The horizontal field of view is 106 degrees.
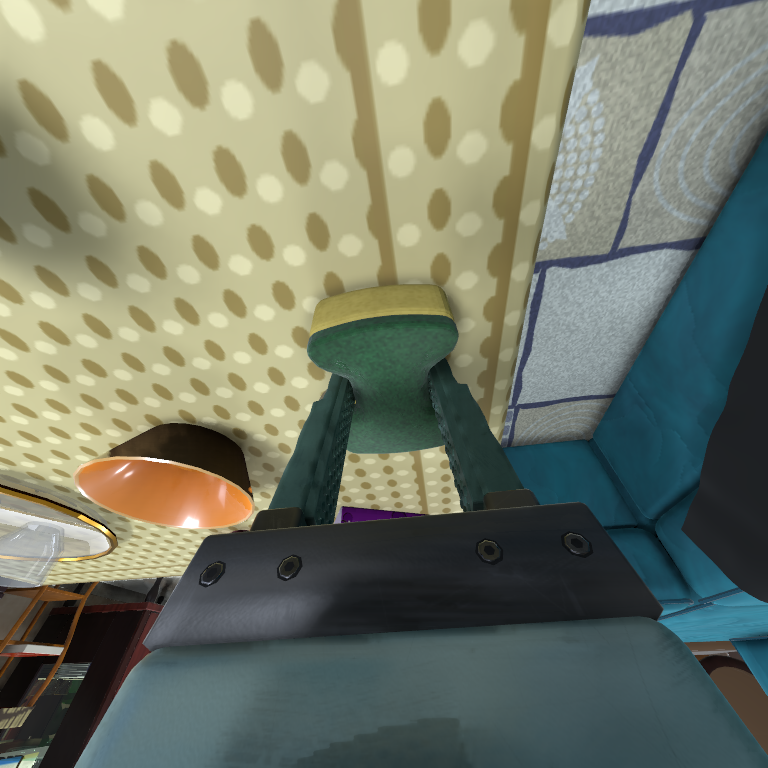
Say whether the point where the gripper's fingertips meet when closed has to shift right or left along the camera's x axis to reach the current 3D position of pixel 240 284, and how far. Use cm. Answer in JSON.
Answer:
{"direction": "left", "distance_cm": 7.1}

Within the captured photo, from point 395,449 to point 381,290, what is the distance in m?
0.096

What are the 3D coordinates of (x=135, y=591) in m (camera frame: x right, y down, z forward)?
(-2.035, 1.699, 2.375)

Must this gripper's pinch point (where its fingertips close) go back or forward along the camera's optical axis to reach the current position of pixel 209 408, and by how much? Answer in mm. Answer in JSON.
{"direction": "forward", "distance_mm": 27}

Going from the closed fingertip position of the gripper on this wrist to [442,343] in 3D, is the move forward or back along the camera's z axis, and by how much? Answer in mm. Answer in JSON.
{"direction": "back", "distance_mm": 46}

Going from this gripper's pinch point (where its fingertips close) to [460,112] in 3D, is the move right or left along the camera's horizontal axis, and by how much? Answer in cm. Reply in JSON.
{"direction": "right", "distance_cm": 2.2}

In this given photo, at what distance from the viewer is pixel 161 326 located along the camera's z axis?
0.151 m

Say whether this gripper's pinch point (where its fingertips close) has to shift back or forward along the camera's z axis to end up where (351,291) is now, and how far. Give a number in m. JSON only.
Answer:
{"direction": "back", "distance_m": 0.033}

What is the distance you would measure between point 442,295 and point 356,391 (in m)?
0.062

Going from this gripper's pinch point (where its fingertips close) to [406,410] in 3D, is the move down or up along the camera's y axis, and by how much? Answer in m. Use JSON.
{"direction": "down", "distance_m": 0.020}

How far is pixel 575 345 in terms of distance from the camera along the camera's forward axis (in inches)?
27.53

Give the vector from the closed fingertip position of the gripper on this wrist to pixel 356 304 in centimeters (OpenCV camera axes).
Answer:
(-1.5, -2.9, -4.1)

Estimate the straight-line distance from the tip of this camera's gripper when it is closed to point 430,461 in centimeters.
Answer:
11.4

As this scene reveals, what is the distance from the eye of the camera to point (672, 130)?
42.6 cm

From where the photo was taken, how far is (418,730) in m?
0.034

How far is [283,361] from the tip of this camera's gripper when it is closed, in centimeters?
6.2

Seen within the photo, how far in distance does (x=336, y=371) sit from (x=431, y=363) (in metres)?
0.044

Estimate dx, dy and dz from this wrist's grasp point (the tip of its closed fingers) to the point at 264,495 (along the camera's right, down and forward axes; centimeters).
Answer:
(-12.1, 11.6, 11.8)

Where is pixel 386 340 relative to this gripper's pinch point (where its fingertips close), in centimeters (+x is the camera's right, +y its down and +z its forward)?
(-0.2, -1.2, -4.9)

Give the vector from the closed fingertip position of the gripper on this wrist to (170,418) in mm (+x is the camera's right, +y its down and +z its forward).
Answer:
(-152, 30, 34)
